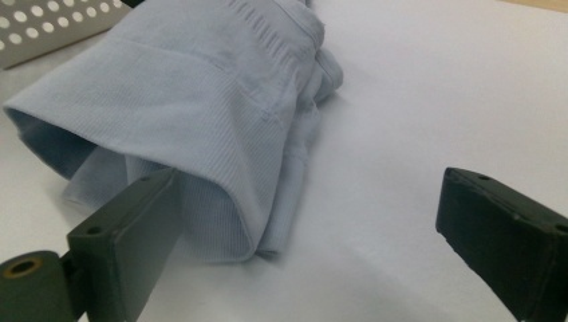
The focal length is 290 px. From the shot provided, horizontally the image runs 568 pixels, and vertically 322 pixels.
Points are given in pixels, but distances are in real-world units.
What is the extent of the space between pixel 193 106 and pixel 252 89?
34mm

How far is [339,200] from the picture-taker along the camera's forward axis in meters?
0.161

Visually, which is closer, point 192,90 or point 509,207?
point 509,207

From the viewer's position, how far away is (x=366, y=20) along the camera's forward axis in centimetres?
30.0

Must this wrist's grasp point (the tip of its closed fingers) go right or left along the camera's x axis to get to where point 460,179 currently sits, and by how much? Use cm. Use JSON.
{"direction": "right", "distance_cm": 4.3}

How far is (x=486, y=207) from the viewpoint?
75mm

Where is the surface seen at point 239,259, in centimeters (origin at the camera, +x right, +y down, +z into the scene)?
(-2.1, 4.7, 13.7)

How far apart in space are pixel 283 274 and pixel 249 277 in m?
0.016

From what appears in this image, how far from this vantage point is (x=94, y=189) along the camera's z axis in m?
0.150

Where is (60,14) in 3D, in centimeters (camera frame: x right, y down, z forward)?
(-22.5, -14.8, 29.3)

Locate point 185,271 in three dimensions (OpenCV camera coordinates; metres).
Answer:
(-0.048, 0.054, 0.142)

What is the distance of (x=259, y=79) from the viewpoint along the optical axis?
143 mm

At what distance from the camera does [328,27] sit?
0.296 meters

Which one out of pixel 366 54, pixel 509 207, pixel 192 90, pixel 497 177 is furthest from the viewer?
pixel 366 54

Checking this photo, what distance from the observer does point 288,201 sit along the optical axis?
0.513 feet

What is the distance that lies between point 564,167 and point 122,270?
8.65 inches

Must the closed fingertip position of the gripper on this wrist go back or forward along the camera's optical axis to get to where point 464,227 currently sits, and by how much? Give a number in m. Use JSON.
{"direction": "back", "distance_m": 0.028}

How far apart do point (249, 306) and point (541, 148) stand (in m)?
0.191

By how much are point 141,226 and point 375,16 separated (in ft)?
1.040

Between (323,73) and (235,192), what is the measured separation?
0.124 metres

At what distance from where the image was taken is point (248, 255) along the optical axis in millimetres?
133

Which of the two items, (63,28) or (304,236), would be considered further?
(63,28)

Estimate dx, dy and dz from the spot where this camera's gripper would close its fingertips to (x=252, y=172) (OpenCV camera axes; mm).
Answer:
(-21, -2, 7)

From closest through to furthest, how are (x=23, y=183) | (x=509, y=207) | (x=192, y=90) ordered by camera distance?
(x=509, y=207) < (x=192, y=90) < (x=23, y=183)

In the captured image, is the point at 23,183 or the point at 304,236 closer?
the point at 304,236

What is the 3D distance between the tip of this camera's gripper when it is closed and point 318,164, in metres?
0.068

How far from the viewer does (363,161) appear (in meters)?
0.177
